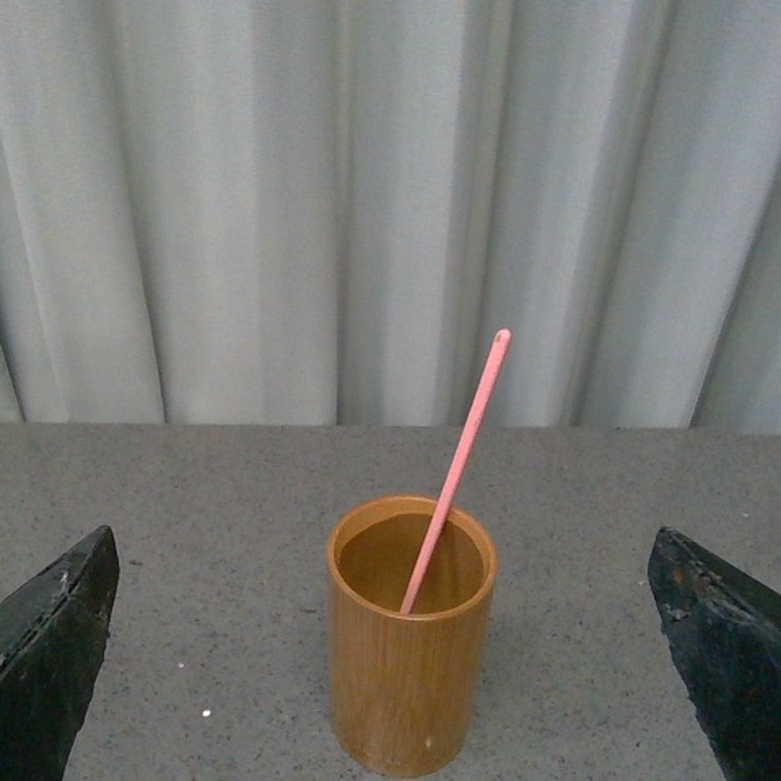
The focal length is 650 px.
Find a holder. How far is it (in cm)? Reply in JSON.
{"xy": [412, 667], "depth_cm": 29.3}
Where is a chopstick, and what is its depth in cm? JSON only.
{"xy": [456, 471], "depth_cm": 31.4}
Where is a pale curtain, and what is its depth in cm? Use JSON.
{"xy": [205, 210], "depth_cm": 53.7}
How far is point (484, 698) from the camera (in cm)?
38.4
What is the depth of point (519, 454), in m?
0.599
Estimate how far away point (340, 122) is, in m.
0.526
